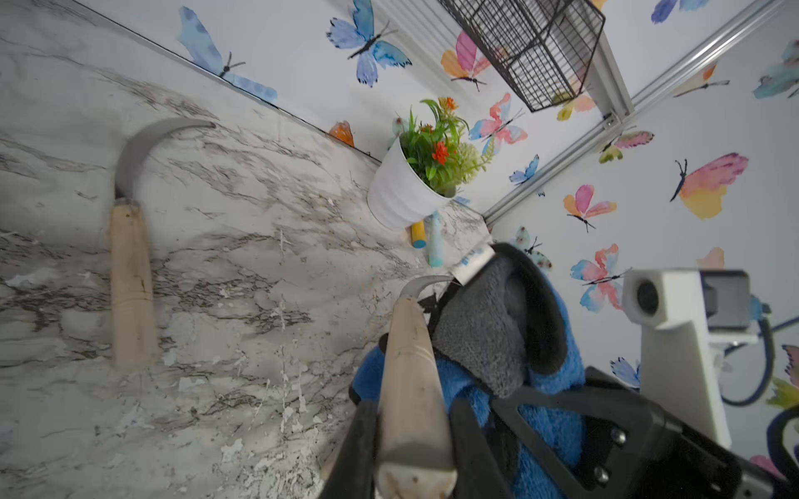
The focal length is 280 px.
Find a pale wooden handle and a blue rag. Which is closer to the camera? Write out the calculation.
Pale wooden handle: pixel (137, 350), depth ≈ 19.3 cm
Blue rag: pixel (559, 425), depth ≈ 14.6 cm
Compare the depths: 14.6 < 19.3
Answer: blue rag
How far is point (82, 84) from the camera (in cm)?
27.9
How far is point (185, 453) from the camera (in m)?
0.202
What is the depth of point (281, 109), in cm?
48.9
